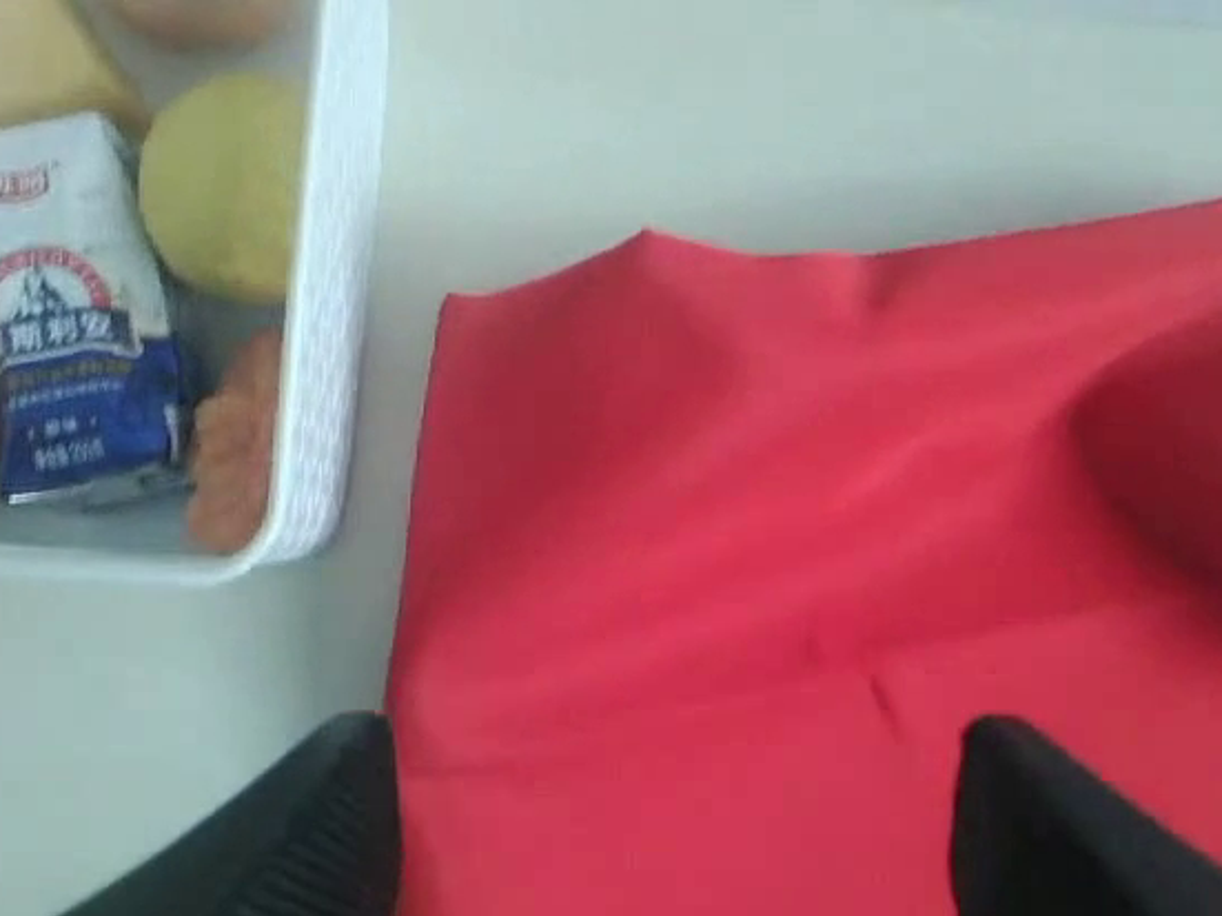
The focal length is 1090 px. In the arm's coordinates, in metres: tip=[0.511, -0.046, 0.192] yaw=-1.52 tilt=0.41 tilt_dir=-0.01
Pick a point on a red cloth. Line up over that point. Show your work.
Red cloth: pixel (897, 619)
Spot straight below the gripper: (647, 647)
Offset right in the picture ≈ 0.074 m
Offset up in the picture ≈ 0.008 m
Picture right, in the arm's axes = (cos(yaw), sin(yaw)) = (cos(-1.52), sin(-1.52)) = (0.051, -0.999)
Picture up, in the arm's axes = (-sin(yaw), cos(yaw)) = (0.999, 0.051)
Move = offset right · picture right + offset up · picture up = 0.074 · (0.051, -0.999) + 0.008 · (0.999, 0.051) = (0.012, -0.074) m
New position = tip + move = (0.511, -0.046) + (0.012, -0.074) = (0.523, -0.120) m
Length of the move = √(0.012² + (-0.074)²) = 0.075 m
Lined up before moving (within 0.02 m)? 0.075 ≥ 0.02, so no
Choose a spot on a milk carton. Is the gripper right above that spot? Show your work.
Milk carton: pixel (69, 311)
Spot straight below the gripper: (647, 647)
Offset right in the picture ≈ -0.150 m
Offset up in the picture ≈ 0.086 m
Picture right, in the arm's axes = (cos(yaw), sin(yaw)) = (cos(-1.52), sin(-1.52)) = (0.051, -0.999)
Picture up, in the arm's axes = (-sin(yaw), cos(yaw)) = (0.999, 0.051)
Move = offset right · picture right + offset up · picture up = -0.150 · (0.051, -0.999) + 0.086 · (0.999, 0.051) = (0.078, 0.154) m
New position = tip + move = (0.511, -0.046) + (0.078, 0.154) = (0.589, 0.108) m
Length of the move = √(0.078² + 0.154²) = 0.173 m
Lined up (within 0.02 m)? 0.173 ≥ 0.02, so no
